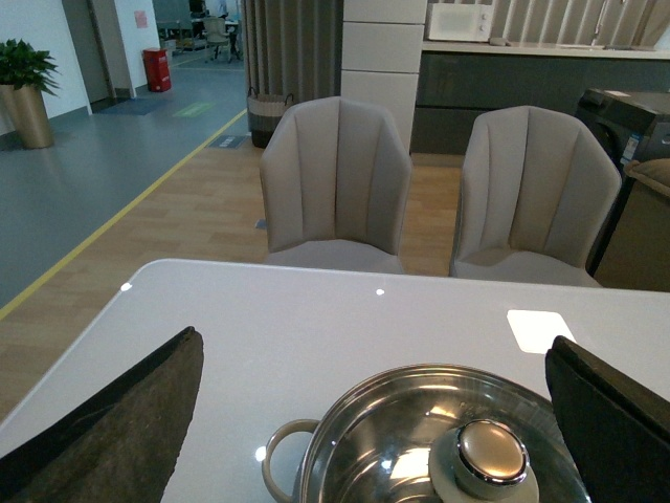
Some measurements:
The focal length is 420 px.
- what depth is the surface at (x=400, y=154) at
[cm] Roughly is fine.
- Close to 121 cm.
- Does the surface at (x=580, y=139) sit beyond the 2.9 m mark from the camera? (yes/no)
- no
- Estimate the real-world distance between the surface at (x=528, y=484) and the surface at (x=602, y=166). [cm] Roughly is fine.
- Around 119 cm.
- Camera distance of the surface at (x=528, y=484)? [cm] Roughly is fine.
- Its depth is about 27 cm.
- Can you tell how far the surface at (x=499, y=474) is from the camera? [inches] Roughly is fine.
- 10 in or so.
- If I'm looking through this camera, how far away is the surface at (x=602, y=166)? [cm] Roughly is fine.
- Its depth is about 118 cm.
